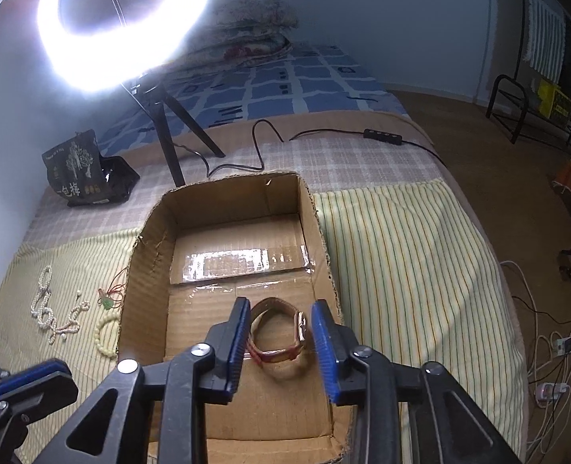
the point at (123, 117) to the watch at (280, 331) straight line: 1.041 m
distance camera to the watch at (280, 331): 0.211 m
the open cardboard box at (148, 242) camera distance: 0.232 m
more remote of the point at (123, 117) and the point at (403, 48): The point at (403, 48)
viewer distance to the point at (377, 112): 0.468 m
